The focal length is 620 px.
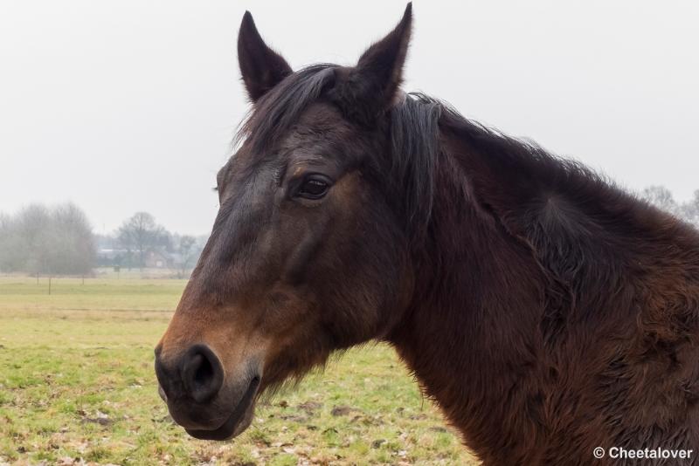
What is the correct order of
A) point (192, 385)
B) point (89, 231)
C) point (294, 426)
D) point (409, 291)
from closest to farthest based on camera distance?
point (192, 385) → point (409, 291) → point (294, 426) → point (89, 231)

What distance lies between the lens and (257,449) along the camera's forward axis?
25.6 ft

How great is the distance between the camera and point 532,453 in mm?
2768

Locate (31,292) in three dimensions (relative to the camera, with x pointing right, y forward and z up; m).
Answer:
(-27.33, 52.94, -5.14)

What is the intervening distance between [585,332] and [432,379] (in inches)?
29.5

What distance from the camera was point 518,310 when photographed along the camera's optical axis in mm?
2891

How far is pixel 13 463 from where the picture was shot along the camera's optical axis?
24.3 ft

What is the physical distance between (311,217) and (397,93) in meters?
0.78

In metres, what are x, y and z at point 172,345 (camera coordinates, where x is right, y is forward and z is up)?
(-0.70, 2.44, -0.44)

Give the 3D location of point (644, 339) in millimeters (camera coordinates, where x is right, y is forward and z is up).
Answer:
(1306, 2732, -470)

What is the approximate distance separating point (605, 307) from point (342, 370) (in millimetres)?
12093

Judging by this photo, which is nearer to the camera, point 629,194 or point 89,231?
point 629,194

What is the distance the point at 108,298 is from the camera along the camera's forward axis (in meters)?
48.7

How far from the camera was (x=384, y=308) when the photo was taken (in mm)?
2902

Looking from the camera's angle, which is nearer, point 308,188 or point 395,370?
point 308,188

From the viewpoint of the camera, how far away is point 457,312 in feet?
9.65

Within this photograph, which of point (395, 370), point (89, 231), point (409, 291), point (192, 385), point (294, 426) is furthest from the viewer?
point (89, 231)

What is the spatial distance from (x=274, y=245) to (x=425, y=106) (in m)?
1.11

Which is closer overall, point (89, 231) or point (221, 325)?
point (221, 325)

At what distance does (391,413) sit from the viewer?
997 centimetres

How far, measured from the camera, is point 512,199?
312 cm

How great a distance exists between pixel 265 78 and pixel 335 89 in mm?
614

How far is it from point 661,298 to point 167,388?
2206 mm
